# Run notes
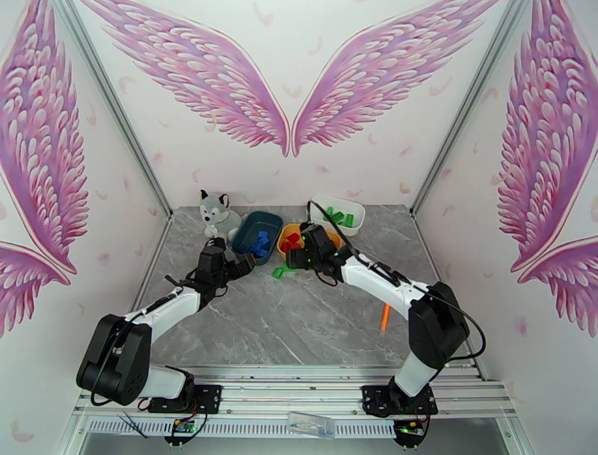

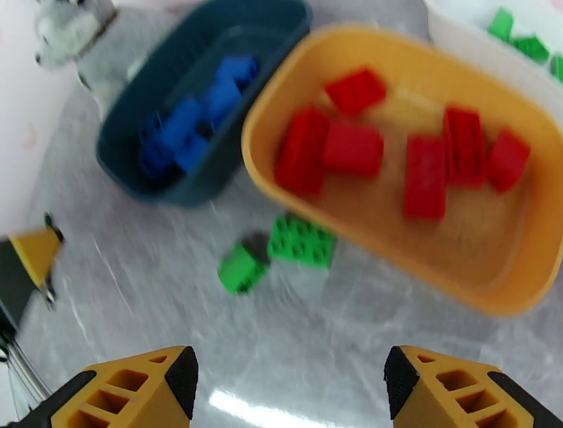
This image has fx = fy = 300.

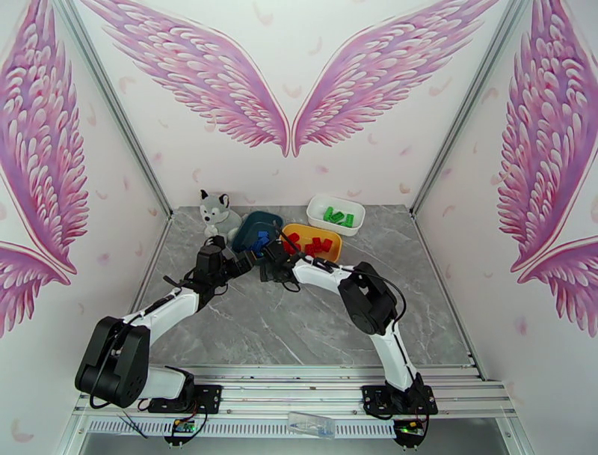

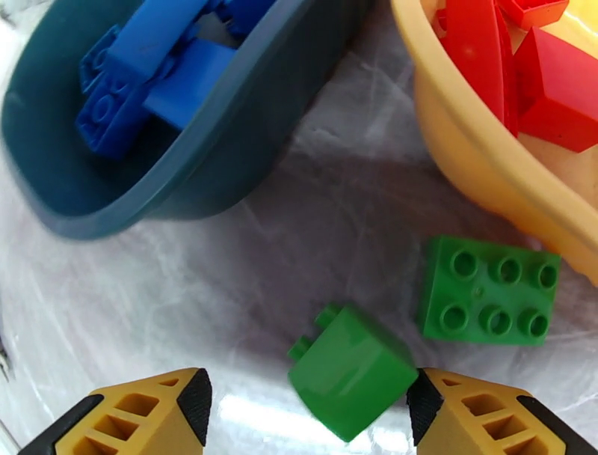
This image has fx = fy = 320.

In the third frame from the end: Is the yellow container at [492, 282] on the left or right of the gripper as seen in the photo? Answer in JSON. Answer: {"estimate": "right"}
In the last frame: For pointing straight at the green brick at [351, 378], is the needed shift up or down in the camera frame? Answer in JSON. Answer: {"estimate": "up"}
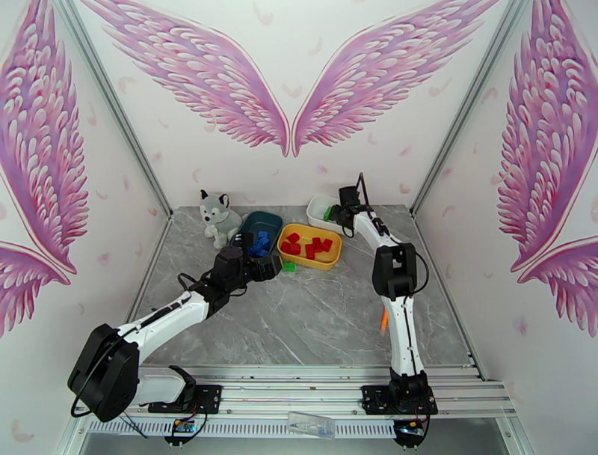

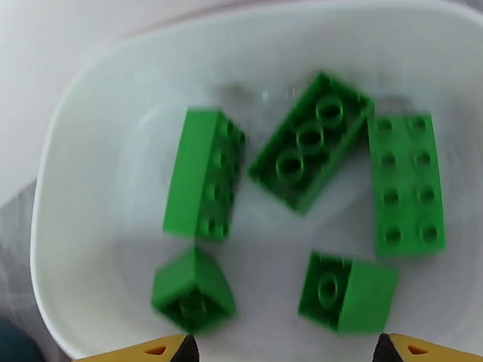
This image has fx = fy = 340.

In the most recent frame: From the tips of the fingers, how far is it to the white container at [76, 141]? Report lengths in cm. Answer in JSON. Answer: {"estimate_cm": 16.6}
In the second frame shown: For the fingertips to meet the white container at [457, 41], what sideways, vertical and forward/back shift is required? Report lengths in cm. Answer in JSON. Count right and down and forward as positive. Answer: {"right_cm": 15.5, "down_cm": -13.6, "forward_cm": 19.8}
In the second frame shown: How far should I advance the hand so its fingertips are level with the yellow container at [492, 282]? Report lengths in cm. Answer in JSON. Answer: {"estimate_cm": 8.6}
